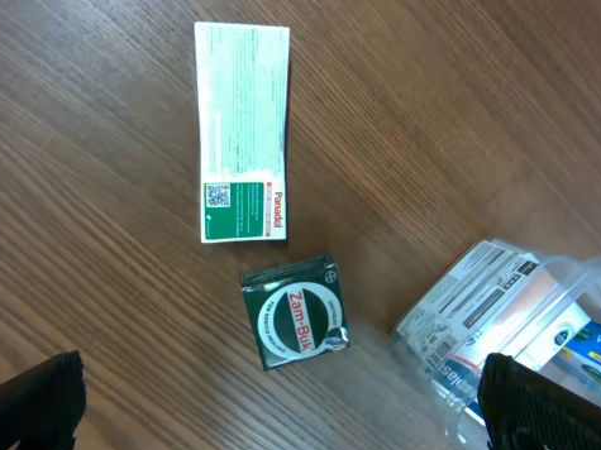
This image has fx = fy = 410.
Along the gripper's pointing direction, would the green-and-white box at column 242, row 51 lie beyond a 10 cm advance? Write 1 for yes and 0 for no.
1
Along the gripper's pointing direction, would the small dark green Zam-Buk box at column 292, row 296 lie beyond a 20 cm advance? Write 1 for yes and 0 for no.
0
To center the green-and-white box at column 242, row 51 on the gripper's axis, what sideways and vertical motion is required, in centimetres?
2.3 cm left, 6.1 cm up.
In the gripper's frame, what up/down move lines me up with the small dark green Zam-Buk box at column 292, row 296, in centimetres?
8.0 cm down.
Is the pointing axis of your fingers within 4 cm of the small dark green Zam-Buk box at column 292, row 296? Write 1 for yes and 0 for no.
0
